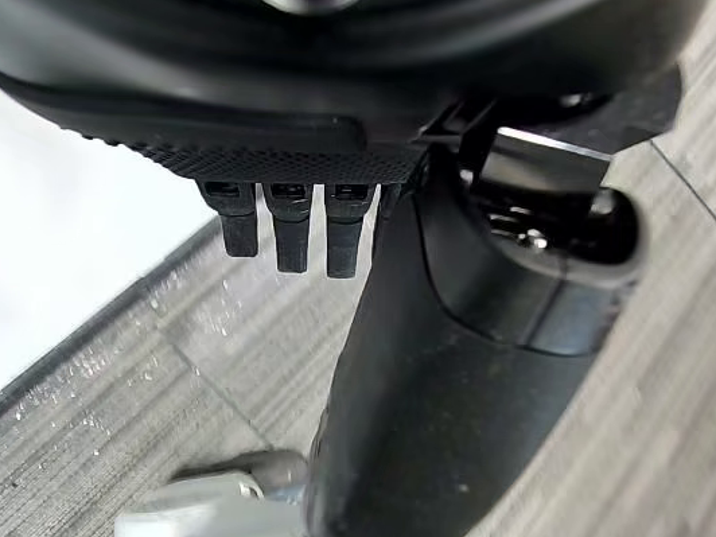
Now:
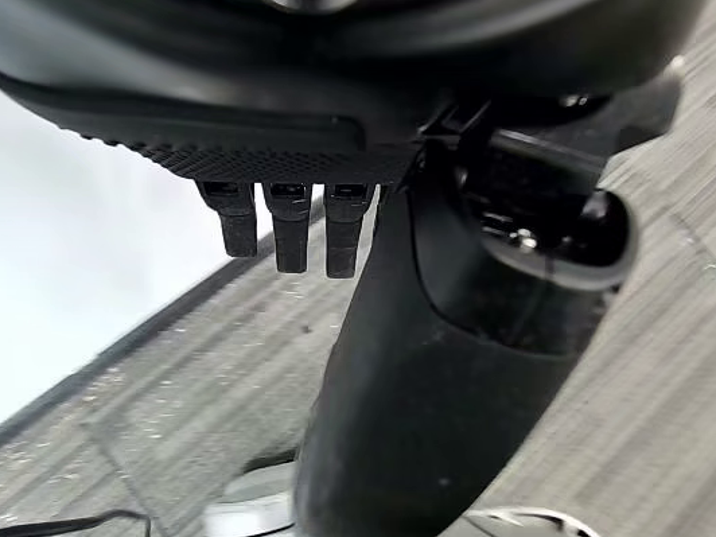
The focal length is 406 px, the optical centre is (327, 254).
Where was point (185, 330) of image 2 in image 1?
hidden
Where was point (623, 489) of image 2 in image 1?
[616, 330]
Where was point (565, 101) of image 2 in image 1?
on the gripper
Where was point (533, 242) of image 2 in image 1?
on the gripper
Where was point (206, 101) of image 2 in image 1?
on the gripper
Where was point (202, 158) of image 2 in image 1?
on the gripper
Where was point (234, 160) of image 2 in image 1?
on the gripper
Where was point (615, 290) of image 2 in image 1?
on the gripper
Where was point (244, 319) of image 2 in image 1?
hidden
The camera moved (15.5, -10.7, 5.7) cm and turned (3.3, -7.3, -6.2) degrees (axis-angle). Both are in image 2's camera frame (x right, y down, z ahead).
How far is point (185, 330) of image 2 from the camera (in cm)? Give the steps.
Same point in image 1: hidden, so can't triangulate
Estimated depth ≈ 56.4 cm
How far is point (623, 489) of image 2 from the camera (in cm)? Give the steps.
Same point in image 1: (616, 330)
Lens distortion: small
With the camera's turn undone = (616, 330) rotated by (-3.3, 7.3, 6.2) degrees = (695, 402)
Shift in y = 402 − 489 = -87 px
Pixels from centre = 402 − 254 = 148 px
Depth = (focal length × move down − pixels from centre × move ahead) / shift = (406 × (-10.7) − 148 × 5.7) / (-87) = (-4344.2 − 843.6) / (-87) = -5187.8 / (-87) = 59.6 cm
